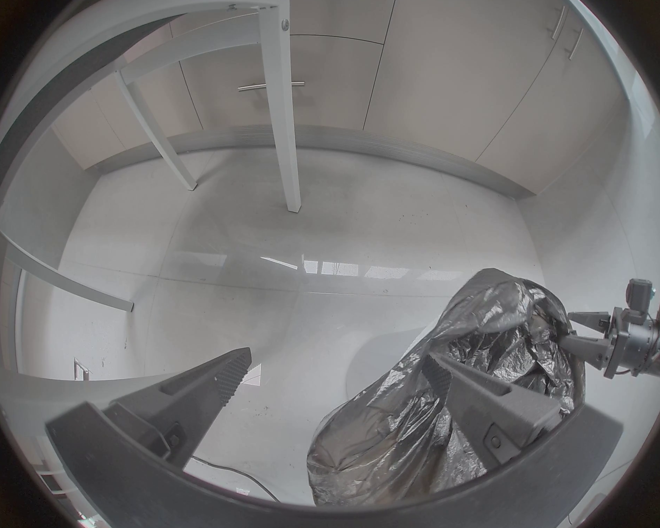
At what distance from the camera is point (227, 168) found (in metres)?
0.467

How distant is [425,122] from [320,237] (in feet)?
1.351

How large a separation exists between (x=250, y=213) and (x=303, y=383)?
15.46 inches

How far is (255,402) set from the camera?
0.270m

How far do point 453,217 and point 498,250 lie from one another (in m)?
0.203

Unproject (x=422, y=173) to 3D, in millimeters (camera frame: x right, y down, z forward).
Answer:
(318, -313, 541)

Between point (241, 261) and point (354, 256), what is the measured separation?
0.813 ft

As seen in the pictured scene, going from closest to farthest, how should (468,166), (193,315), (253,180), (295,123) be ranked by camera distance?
(193,315) → (295,123) → (253,180) → (468,166)

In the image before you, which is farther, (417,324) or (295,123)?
(295,123)

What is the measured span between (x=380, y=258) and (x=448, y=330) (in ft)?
1.016

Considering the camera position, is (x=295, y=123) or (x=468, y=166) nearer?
(x=295, y=123)

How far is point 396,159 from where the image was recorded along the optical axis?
0.545 meters

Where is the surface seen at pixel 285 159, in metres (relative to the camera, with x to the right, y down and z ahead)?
(-0.078, -0.180, 0.281)

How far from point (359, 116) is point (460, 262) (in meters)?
0.464

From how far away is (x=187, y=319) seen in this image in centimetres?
31.1

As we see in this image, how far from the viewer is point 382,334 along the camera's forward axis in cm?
34.2

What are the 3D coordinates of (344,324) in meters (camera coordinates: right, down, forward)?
(0.028, 0.117, 0.343)

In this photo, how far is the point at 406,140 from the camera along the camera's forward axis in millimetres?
421

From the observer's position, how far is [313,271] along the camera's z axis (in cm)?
37.7

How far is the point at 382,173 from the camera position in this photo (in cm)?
51.4

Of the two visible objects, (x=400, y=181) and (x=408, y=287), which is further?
(x=400, y=181)

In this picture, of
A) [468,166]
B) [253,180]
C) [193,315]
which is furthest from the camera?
[468,166]

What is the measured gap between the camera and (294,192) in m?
0.360
